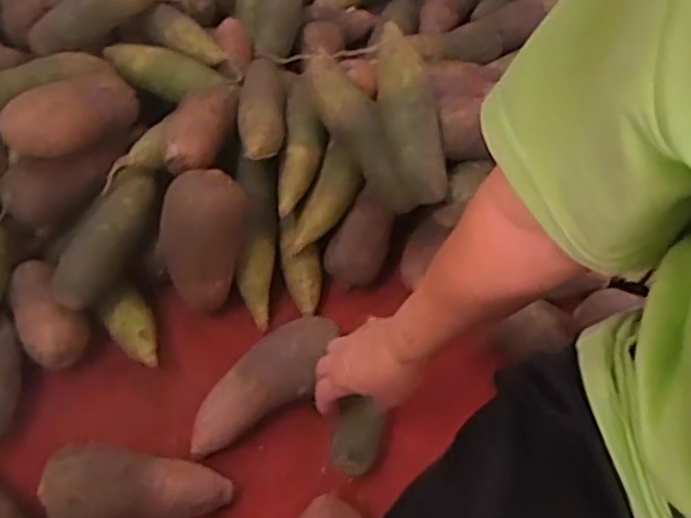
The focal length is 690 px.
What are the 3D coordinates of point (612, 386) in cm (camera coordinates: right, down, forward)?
(13.2, 6.3, 34.8)

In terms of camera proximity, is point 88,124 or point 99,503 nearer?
point 99,503

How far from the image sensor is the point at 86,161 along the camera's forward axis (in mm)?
774

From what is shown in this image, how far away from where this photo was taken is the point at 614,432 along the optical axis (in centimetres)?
33.3

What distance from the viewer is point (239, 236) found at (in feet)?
2.432

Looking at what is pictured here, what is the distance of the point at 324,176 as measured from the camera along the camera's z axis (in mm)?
782

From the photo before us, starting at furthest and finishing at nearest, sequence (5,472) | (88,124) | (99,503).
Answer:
(88,124) → (5,472) → (99,503)

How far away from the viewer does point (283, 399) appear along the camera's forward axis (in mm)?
699

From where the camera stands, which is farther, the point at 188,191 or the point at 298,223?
the point at 298,223

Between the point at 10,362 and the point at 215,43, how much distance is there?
1.519 feet

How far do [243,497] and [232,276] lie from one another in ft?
0.779

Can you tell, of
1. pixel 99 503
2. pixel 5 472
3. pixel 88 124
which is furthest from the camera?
pixel 88 124

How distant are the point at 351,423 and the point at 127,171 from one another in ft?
1.282

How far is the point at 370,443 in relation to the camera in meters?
0.654

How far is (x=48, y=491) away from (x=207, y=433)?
158 millimetres

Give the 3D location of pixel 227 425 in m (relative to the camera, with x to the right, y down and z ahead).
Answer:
(-0.119, 0.168, 0.685)

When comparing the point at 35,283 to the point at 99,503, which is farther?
the point at 35,283

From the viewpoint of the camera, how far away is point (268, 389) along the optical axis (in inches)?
27.17

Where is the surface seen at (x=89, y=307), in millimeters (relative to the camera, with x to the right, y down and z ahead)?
(-269, 51, 707)

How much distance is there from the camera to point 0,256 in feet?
2.324

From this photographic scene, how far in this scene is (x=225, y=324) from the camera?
77.4 centimetres

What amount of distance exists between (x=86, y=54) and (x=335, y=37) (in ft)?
1.212

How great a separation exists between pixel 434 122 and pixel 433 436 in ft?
1.065
